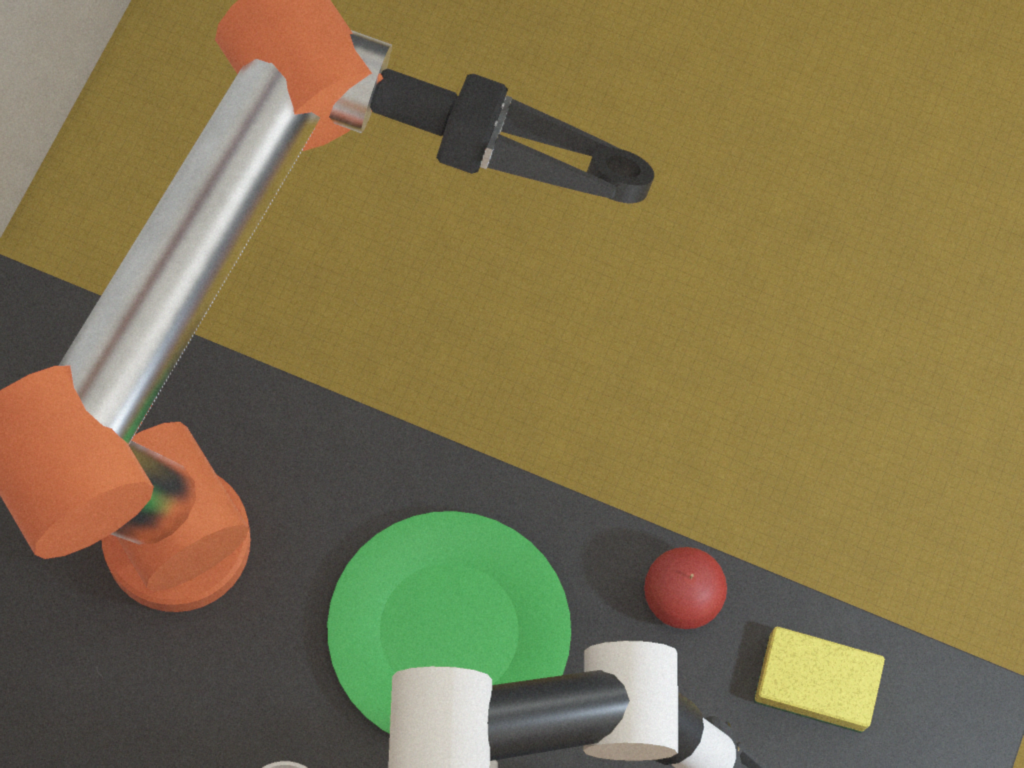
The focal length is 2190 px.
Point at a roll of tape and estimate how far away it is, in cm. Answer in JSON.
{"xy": [623, 173], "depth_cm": 193.0}
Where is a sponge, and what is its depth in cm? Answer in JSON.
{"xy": [819, 679], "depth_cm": 205.0}
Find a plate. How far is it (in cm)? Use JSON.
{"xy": [445, 607], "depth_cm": 208.2}
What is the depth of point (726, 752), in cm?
179.5
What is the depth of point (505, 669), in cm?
206.5
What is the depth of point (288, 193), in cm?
309.4
